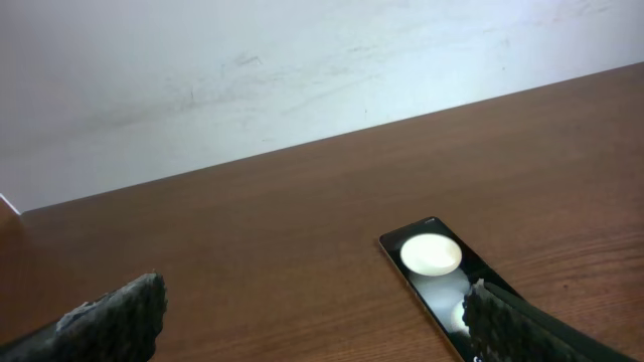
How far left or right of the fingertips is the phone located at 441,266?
110 mm to the right.

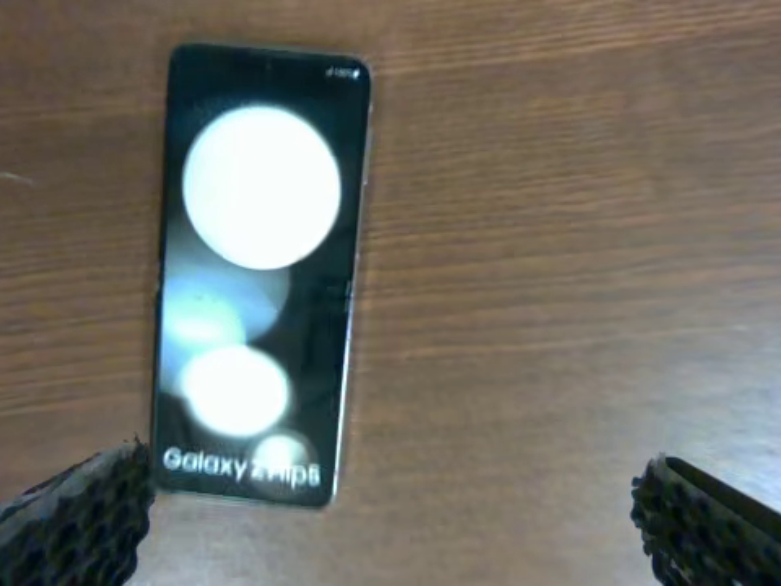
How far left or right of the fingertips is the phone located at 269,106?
48 mm to the left.

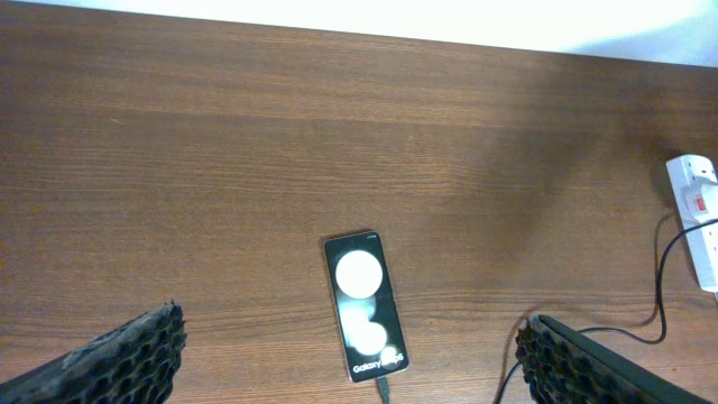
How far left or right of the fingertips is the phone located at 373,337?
16 mm to the right.

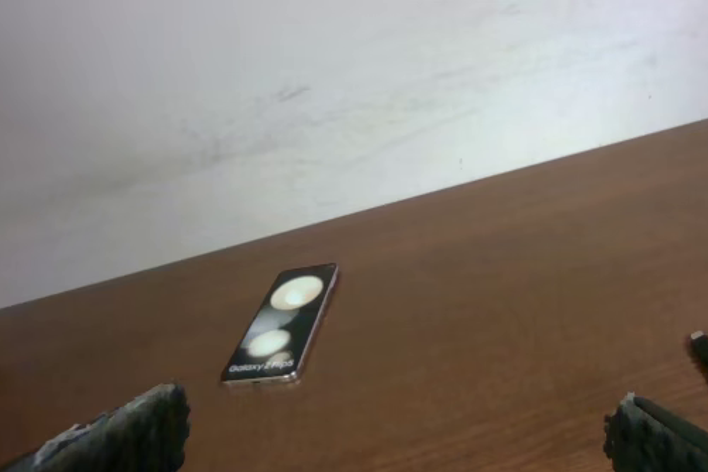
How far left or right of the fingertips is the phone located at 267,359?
120 mm to the left.

